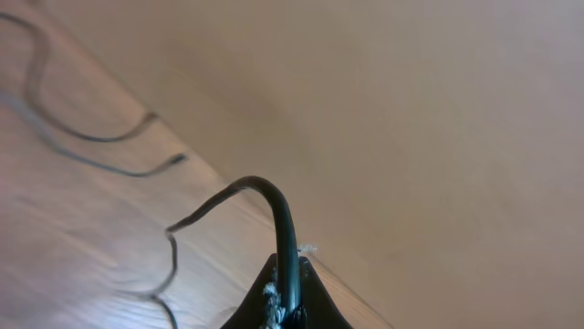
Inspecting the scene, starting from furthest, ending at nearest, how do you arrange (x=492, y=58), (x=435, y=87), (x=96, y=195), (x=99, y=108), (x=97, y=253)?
(x=99, y=108)
(x=96, y=195)
(x=97, y=253)
(x=435, y=87)
(x=492, y=58)

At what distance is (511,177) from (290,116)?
0.33 metres

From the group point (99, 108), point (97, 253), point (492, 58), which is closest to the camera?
point (492, 58)

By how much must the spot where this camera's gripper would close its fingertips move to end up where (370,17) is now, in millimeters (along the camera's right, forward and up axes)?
(92, 251, 207)

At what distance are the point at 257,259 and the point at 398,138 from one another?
38.6 centimetres

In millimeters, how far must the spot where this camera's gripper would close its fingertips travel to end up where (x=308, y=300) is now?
30

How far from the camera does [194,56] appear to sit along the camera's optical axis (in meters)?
0.48

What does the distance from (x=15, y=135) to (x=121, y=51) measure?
0.21 metres

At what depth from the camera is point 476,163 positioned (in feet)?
1.36

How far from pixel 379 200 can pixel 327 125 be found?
0.17 meters

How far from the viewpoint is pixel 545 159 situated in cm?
37.6

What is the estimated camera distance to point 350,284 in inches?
29.47

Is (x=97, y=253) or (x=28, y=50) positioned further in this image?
(x=28, y=50)

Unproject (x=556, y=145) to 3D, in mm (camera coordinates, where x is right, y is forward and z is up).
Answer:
(323, 360, 24)

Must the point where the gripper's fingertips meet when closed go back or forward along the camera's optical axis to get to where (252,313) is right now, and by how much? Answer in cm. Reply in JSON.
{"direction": "back", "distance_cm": 3.6}

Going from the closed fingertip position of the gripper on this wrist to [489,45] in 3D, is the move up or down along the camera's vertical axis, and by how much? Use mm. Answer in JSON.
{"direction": "up", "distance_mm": 165}

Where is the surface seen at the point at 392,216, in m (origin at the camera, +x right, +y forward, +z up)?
(0.182, 0.542, -0.093)

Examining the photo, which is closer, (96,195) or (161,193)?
(96,195)

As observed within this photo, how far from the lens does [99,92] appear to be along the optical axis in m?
0.56

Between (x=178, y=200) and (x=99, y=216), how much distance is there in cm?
13.3

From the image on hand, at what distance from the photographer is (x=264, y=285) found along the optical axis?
2.78 inches

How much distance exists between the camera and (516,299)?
560 mm

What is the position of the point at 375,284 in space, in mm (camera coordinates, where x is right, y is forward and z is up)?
(198, 711, -287)

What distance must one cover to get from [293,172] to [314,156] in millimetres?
64

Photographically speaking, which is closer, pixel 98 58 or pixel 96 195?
pixel 96 195

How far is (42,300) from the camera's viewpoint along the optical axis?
1.309 feet

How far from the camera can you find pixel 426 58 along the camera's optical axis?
35.3 cm
